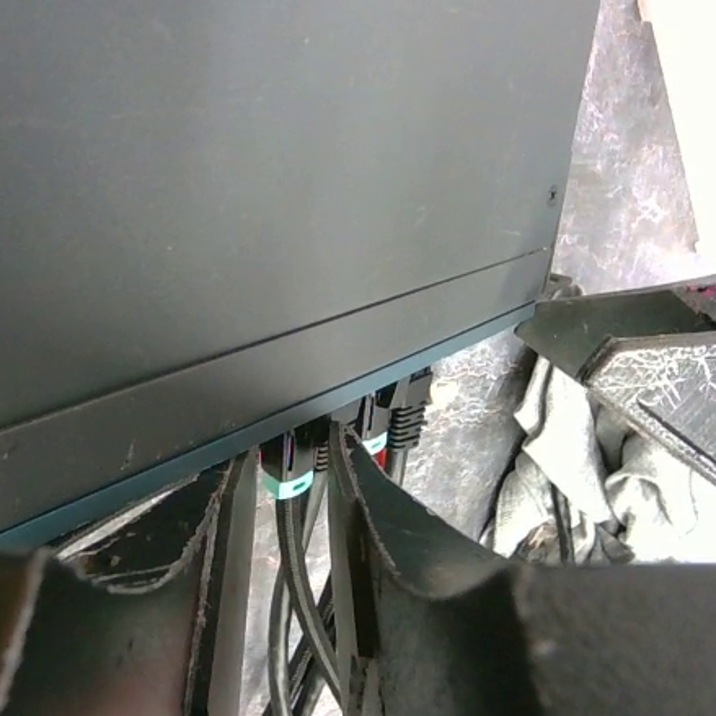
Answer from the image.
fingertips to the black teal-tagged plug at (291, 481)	1 cm
